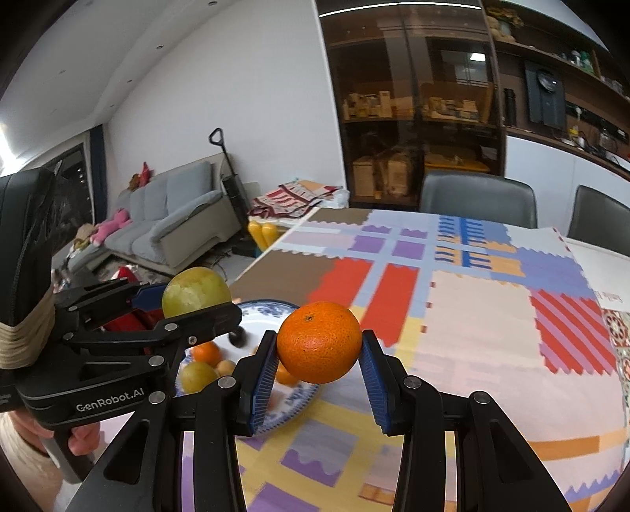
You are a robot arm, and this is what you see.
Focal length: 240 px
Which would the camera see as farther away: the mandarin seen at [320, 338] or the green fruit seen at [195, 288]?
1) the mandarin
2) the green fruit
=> 2)
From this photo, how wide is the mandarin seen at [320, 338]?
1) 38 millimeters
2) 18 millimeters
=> 1)
